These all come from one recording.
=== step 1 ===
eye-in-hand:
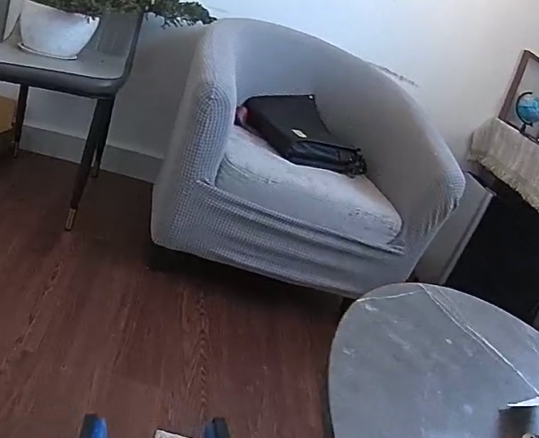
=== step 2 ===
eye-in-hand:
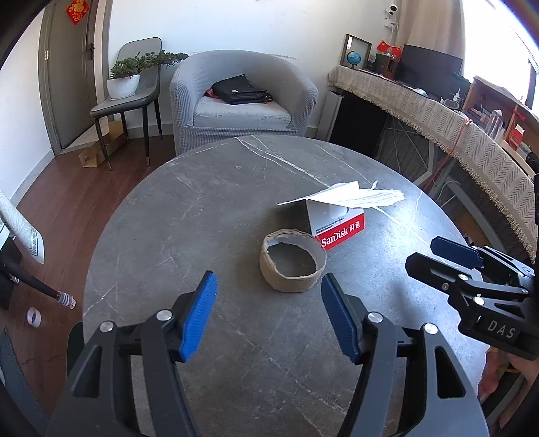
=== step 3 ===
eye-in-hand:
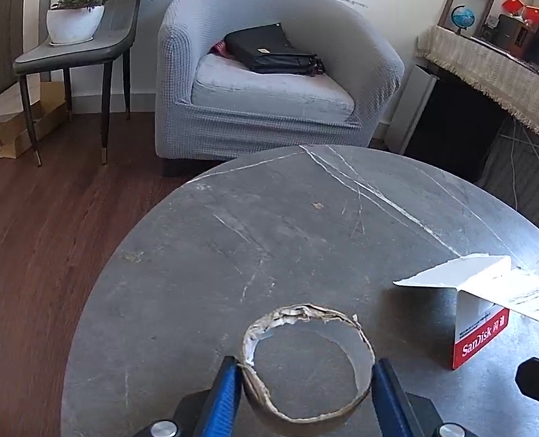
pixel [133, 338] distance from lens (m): 0.14
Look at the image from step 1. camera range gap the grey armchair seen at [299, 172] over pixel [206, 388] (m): 0.26
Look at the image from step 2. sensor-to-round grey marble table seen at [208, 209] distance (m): 0.19
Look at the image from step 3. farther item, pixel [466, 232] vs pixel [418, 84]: pixel [418, 84]
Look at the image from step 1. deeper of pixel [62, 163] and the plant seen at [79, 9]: pixel [62, 163]
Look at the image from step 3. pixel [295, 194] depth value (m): 0.25
